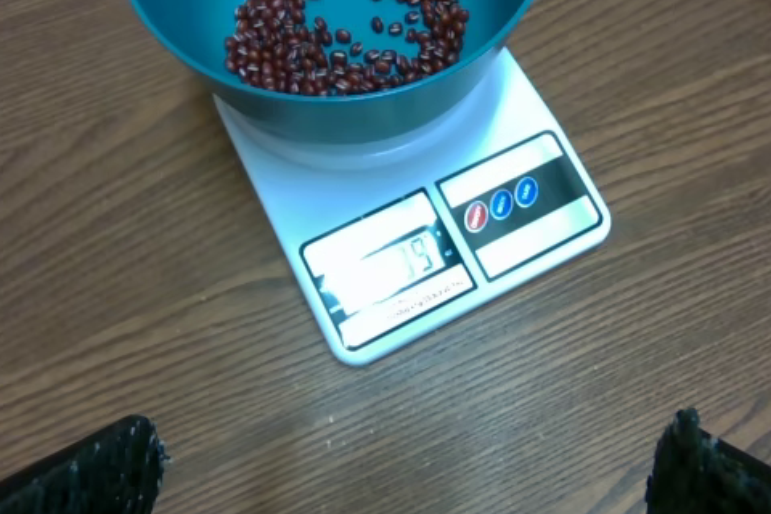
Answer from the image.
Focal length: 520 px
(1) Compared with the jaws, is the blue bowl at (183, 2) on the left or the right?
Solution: left
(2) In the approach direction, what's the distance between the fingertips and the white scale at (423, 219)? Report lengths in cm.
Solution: 16
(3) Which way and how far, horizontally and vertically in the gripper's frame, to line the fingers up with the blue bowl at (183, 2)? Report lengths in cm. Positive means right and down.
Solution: [-10, -8]
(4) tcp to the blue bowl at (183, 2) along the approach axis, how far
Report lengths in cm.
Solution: 18
